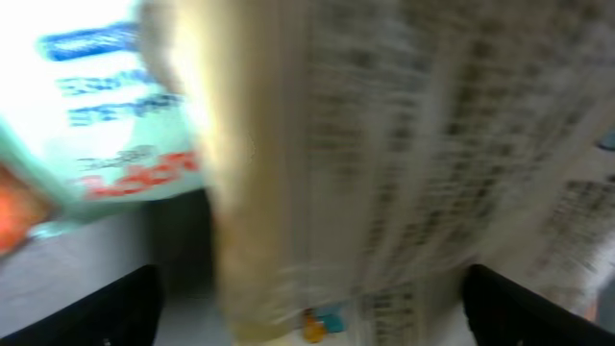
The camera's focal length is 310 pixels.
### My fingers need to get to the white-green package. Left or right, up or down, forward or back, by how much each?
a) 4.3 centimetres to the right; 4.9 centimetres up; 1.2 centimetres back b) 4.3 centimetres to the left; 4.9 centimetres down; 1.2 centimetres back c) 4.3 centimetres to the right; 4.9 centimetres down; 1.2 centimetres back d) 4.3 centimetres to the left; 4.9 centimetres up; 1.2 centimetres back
d

